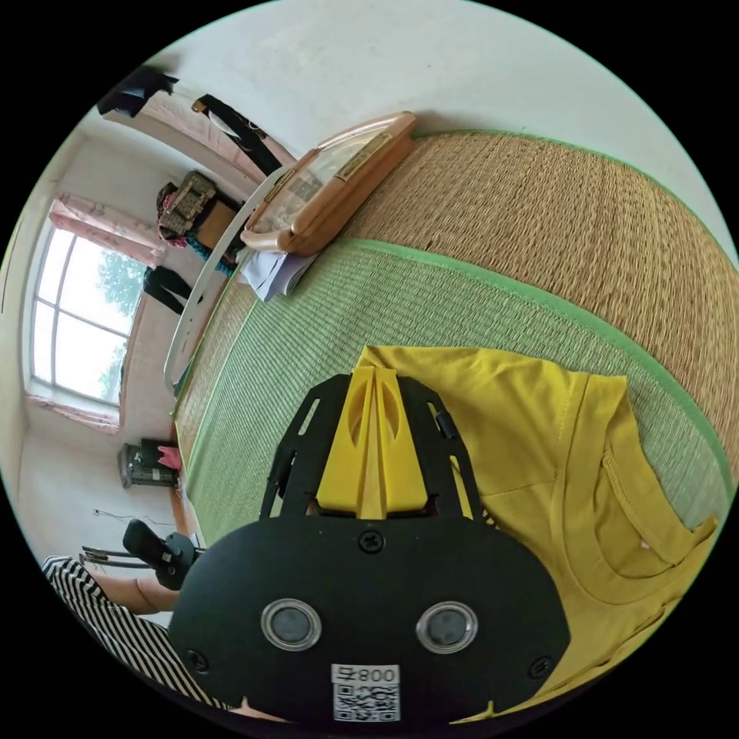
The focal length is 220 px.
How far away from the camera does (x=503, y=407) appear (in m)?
0.150

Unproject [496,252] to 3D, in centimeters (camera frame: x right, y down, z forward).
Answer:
(13.0, -12.8, 18.3)

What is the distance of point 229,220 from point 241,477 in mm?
2504

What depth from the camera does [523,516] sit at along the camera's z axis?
0.398 ft

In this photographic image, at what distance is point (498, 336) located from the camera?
17.0cm

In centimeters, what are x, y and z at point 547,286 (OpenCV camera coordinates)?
(16.1, -8.1, 15.0)

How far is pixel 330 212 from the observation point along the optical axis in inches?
11.27

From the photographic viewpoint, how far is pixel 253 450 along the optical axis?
0.331m

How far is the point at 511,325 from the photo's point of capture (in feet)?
0.542

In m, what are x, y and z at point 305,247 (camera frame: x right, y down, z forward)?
(-0.113, -0.218, 0.323)

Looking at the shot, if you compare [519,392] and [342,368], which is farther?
[342,368]

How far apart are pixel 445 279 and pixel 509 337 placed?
0.303ft

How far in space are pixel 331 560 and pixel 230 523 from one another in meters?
0.496

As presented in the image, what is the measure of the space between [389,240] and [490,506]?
0.326 m

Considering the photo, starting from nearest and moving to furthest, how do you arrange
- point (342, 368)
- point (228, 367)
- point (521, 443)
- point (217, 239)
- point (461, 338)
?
point (521, 443) < point (461, 338) < point (342, 368) < point (228, 367) < point (217, 239)

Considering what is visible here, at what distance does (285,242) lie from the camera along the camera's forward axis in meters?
0.297

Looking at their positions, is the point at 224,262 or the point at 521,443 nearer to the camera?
the point at 521,443

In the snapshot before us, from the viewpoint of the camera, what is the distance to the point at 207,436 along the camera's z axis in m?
0.461

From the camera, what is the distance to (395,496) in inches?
2.41

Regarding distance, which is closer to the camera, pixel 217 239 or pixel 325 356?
pixel 325 356

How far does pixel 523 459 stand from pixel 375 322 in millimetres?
201

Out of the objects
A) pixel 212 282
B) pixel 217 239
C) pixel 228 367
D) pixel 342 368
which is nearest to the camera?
pixel 342 368

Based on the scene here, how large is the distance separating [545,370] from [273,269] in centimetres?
47.1
